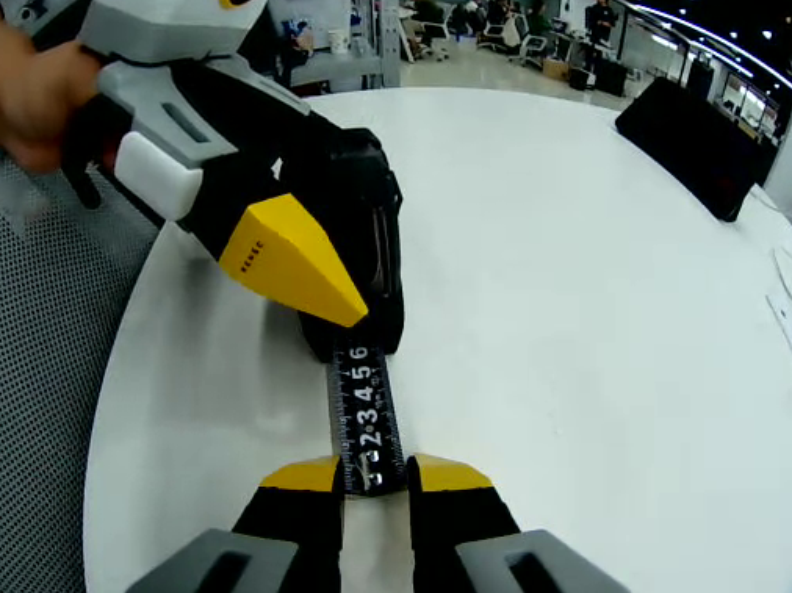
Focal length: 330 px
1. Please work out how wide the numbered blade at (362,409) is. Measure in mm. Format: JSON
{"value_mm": 24}
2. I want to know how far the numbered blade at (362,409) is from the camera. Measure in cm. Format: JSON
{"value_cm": 12.3}
